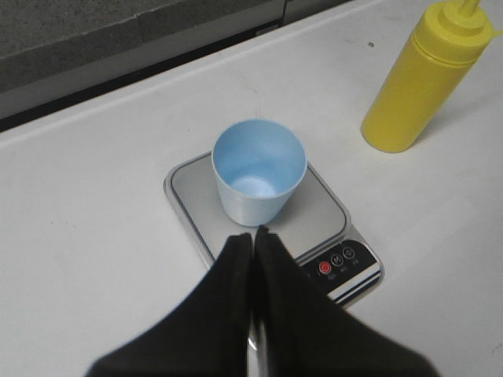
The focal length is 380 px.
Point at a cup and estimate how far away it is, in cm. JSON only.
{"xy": [259, 161], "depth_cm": 35.0}
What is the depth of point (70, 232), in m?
0.379
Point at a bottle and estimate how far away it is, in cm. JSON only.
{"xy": [453, 31], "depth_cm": 32.2}
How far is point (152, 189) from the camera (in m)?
0.411
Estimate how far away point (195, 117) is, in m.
0.465
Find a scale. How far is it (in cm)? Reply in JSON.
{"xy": [313, 225], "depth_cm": 36.6}
